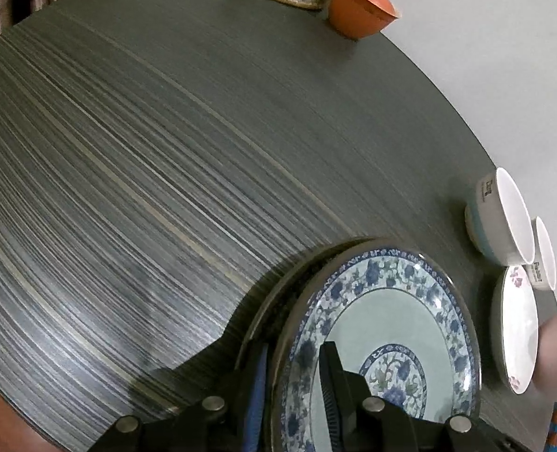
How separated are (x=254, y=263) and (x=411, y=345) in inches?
4.72

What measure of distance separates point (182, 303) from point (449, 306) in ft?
0.613

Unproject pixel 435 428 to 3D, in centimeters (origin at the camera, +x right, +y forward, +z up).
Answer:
(4.5, 5.9, -5.7)

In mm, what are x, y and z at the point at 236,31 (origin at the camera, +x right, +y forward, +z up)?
(-40, 219, 180)

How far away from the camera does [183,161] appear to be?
0.518ft

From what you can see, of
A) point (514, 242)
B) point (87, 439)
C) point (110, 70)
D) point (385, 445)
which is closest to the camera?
point (385, 445)

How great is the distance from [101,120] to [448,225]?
0.306 metres

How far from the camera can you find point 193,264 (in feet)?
0.464

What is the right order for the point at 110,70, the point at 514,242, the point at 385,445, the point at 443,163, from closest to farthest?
the point at 385,445 < the point at 110,70 < the point at 514,242 < the point at 443,163

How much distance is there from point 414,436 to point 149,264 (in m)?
0.131

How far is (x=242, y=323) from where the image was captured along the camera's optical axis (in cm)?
14.2

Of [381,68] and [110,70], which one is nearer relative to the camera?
[110,70]

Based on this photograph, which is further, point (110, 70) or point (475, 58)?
point (475, 58)

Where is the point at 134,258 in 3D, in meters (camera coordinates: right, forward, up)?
(-0.071, 0.130, -0.014)

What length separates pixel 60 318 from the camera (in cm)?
10.3

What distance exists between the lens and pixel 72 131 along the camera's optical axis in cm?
13.3

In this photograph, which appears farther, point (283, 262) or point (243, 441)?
point (283, 262)

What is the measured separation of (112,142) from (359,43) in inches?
12.59

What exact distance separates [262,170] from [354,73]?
182 millimetres

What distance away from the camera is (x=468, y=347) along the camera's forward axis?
18.1 cm

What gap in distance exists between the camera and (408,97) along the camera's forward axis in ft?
1.024

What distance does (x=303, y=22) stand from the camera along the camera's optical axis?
0.273 metres

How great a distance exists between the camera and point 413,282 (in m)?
0.180
